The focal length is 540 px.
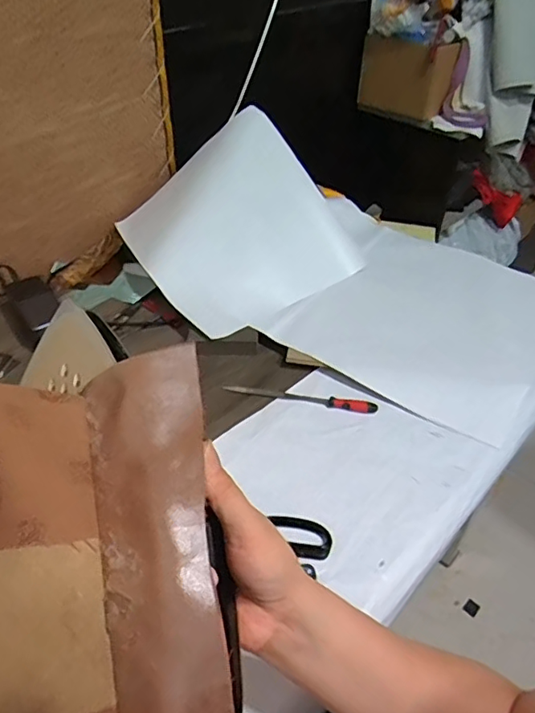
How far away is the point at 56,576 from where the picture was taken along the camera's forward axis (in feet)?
0.68

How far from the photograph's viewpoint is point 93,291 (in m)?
0.86

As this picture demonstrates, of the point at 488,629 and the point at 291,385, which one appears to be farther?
the point at 488,629

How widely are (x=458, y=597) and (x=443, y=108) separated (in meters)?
1.14

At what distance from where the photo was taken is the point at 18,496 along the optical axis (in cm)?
20.6

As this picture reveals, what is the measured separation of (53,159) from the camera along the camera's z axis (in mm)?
825

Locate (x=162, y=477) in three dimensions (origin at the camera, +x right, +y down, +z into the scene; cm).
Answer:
(-4.4, 5.1, 22.9)

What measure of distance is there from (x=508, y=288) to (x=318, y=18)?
1.09 meters

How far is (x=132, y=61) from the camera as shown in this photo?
842 millimetres

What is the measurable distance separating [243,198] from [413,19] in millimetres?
726

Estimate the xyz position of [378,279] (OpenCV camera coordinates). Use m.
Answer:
(0.180, -0.124, 0.880)

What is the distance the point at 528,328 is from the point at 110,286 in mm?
650

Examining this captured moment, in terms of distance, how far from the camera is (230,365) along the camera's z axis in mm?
754

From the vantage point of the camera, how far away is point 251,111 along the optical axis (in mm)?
926

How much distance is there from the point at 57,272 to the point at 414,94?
0.92 meters

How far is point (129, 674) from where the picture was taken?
0.688ft

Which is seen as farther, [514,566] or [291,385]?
[514,566]

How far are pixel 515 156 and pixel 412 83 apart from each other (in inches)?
14.24

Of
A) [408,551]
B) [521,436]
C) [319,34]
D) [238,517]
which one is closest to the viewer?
[238,517]

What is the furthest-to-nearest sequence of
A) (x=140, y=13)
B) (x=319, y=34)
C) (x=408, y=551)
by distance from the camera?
(x=319, y=34) > (x=140, y=13) > (x=408, y=551)

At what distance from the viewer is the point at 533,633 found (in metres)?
1.19

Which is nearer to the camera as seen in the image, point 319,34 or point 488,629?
point 488,629

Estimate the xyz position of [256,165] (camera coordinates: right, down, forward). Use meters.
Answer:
(-0.017, -0.304, 0.863)
